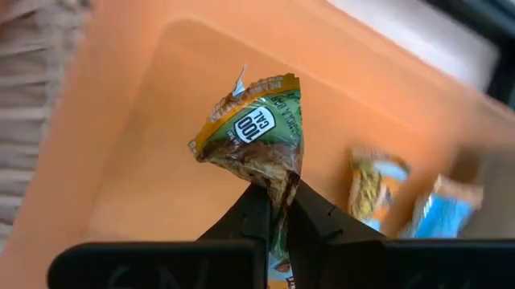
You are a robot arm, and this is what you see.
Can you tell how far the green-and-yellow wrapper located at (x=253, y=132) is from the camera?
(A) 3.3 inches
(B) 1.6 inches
(A) 3.3 inches
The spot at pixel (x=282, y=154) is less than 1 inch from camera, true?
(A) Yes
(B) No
(B) No
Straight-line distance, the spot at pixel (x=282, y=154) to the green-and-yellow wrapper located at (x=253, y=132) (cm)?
1.2 centimetres
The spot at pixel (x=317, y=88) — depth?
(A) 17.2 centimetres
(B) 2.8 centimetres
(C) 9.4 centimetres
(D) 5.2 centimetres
(A) 17.2 centimetres
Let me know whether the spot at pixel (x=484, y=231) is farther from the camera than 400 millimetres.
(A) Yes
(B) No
(B) No
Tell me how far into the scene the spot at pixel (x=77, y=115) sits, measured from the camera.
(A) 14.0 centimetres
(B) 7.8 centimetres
(A) 14.0 centimetres
